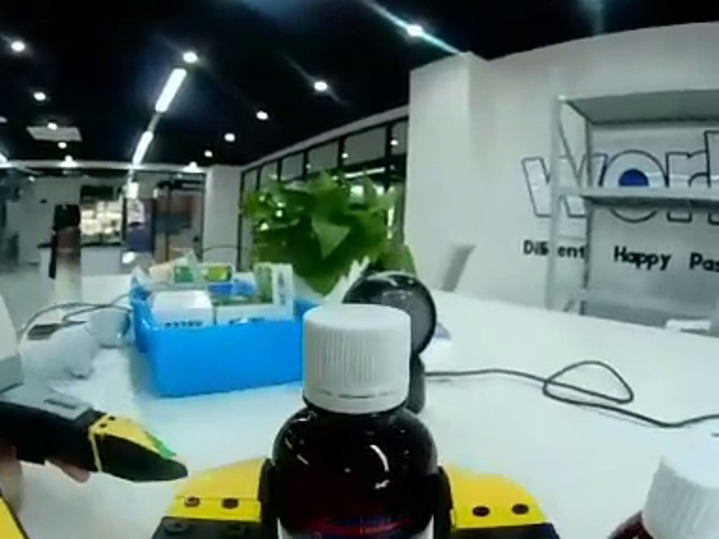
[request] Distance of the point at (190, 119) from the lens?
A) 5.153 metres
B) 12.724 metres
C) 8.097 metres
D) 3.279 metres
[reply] A) 5.153 metres
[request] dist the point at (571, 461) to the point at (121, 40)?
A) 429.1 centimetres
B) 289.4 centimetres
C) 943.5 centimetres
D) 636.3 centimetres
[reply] A) 429.1 centimetres
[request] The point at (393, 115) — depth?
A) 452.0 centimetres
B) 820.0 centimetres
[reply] A) 452.0 centimetres
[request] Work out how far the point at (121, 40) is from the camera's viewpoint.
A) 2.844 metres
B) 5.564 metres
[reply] A) 2.844 metres
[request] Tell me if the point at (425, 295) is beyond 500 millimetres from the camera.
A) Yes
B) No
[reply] B) No
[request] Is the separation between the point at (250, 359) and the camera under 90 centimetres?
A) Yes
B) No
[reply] A) Yes
